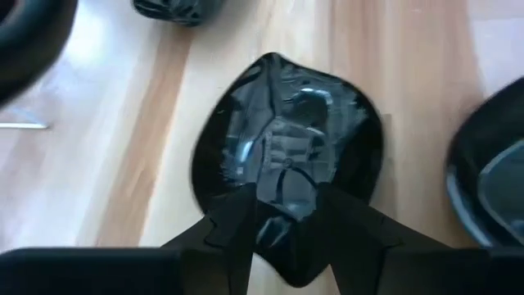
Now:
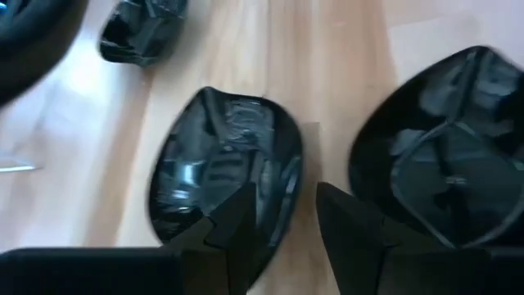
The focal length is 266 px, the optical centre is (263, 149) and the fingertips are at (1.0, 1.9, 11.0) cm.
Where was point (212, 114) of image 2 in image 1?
[274, 86]
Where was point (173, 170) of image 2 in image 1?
[234, 147]
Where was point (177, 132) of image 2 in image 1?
[230, 101]
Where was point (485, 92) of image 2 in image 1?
out of view
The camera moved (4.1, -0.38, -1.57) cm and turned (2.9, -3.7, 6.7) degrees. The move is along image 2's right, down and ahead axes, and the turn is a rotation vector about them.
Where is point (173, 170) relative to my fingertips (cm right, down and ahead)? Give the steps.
In image 1: (234, 147)
Lens distortion: small
With the camera's turn undone = (234, 147) rotated by (-2.9, 3.7, -6.7) degrees = (252, 163)
Shift in x = 252 − 173 = 79 px
Pixels from centre = 252 − 263 = -11 px
Depth = (focal length × move right − pixels from centre × move ahead) / shift = (266 × 4.1 − (-11) × (-1.57)) / 79 = (1090.6 − 17.27) / 79 = 1073.33 / 79 = 13.6 cm
Right of the camera = (x − centre x) × depth / focal length = (173 − 263) × 13.6 / 266 = -4.6 cm
Down from the camera = (y − centre y) × depth / focal length = (170 − 149) × 13.6 / 266 = 1.1 cm
Offset = (right, down, depth) − fingertips = (-4.6, 1.1, 13.6) − (1.0, 1.9, 11.0) = (-5.6, -0.8, 2.6) cm
Between the fingers? no
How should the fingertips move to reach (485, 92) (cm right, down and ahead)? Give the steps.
In image 1: out of view, so can't triangulate
Estimated depth ≈ 10.2 cm
Right of the camera = (x − centre x) × depth / focal length = (485 − 263) × 10.2 / 266 = 8.5 cm
Down from the camera = (y − centre y) × depth / focal length = (92 − 149) × 10.2 / 266 = -2.2 cm
Offset = (right, down, depth) − fingertips = (8.5, -2.2, 10.2) − (1.0, 1.9, 11.0) = (7.5, -4.1, -0.8) cm
Between the fingers? no
